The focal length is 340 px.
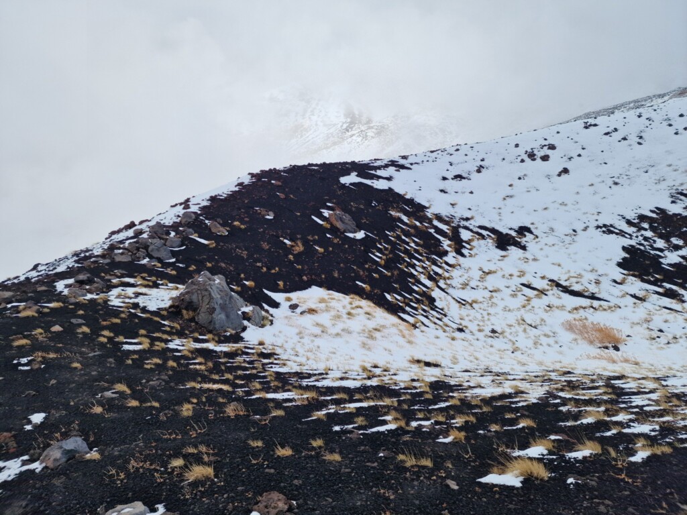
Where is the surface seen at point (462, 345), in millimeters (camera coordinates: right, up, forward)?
(7150, -5297, 20266)

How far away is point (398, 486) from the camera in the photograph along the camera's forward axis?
598 centimetres

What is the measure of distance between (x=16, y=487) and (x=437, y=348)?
1734 cm

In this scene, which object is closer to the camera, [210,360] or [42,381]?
[42,381]

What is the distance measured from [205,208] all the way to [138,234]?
578 centimetres

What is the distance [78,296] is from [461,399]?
17198 millimetres

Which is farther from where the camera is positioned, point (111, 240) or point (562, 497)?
point (111, 240)

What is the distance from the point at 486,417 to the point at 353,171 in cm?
3565

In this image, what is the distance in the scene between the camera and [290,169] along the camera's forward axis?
130 ft

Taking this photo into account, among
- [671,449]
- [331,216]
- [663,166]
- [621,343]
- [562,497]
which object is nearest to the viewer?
[562,497]

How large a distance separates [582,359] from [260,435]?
64.4 feet

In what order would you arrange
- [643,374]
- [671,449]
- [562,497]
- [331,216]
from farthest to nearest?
[331,216]
[643,374]
[671,449]
[562,497]

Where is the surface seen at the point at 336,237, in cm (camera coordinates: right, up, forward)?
(-59, 165, 2812)

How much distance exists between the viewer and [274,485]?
602cm

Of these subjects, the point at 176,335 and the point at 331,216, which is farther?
the point at 331,216

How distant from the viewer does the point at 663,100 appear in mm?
79812

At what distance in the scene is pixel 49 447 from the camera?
6.89m

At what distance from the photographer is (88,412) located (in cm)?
869

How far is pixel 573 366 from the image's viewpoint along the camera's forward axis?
59.7ft

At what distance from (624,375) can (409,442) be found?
14.1 meters

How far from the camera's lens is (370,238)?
2938 cm

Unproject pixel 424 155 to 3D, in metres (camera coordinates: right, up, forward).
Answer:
(12.28, 15.44, 51.28)

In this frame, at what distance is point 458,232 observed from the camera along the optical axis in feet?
113
